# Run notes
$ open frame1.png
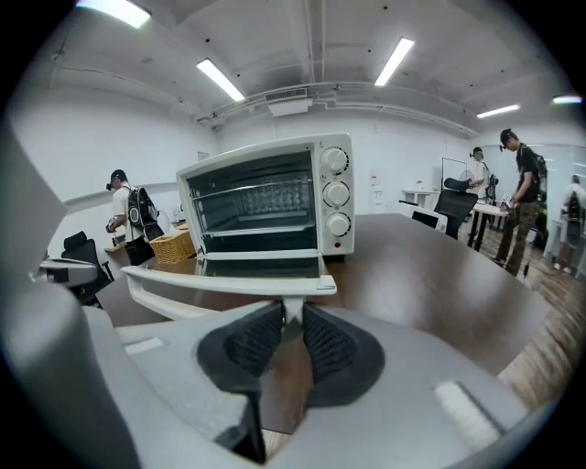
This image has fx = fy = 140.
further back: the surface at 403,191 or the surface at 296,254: The surface at 403,191.
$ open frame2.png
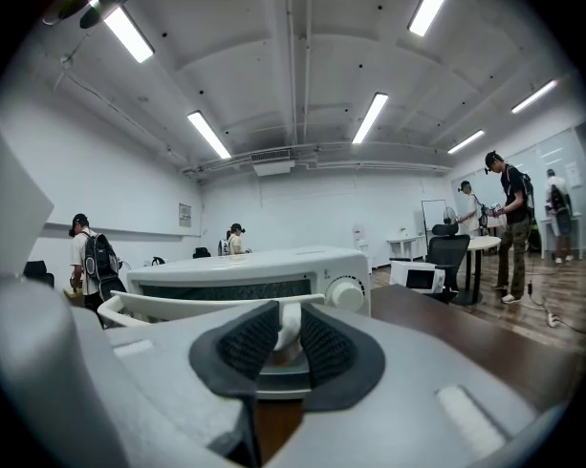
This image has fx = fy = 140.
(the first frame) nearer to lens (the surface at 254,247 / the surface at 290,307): The surface at 290,307.
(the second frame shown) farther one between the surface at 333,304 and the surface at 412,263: The surface at 412,263.
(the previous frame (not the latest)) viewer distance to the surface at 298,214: 483 millimeters.
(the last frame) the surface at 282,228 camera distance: 3680 millimeters.
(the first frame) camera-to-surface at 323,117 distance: 2846 millimeters.
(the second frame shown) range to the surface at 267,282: 175 millimeters.
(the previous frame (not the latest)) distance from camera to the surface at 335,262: 317 millimeters.
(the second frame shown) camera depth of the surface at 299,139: 3140 millimeters.
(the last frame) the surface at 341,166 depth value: 3427 millimeters.
